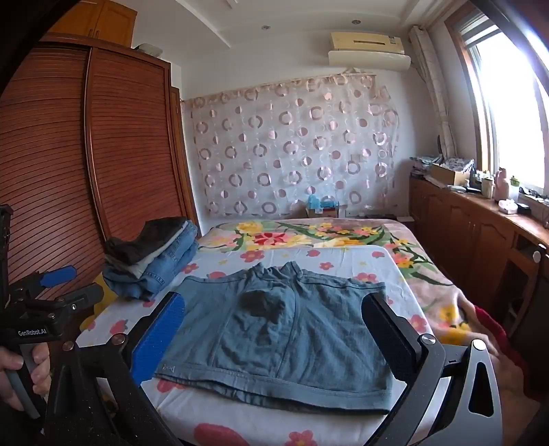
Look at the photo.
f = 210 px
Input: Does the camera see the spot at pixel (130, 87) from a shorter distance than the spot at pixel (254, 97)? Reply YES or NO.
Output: YES
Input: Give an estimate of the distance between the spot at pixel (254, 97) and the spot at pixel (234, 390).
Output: 235.0 cm
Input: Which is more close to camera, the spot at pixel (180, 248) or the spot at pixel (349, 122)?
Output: the spot at pixel (180, 248)
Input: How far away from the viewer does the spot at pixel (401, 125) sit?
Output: 168.3 cm
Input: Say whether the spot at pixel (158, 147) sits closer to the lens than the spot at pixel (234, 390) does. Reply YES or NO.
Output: NO
